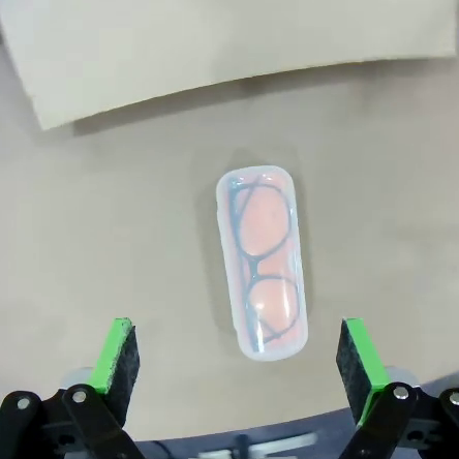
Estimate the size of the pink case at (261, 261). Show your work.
Real span ≈ 16.7 cm
Endpoints: (252, 166), (271, 360)
Apparent span = √((271 − 252)² + (360 − 166)²) = 195 px
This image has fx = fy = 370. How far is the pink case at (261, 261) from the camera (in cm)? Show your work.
Distance from the camera = focal length × real span / apparent span = 370 × 16.7 / 195 = 31.7 cm
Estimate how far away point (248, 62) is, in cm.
24.2
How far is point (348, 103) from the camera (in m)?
0.29
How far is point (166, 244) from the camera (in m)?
0.30
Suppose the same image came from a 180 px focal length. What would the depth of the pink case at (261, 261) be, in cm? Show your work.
Distance from the camera = focal length × real span / apparent span = 180 × 16.7 / 195 = 15.4 cm
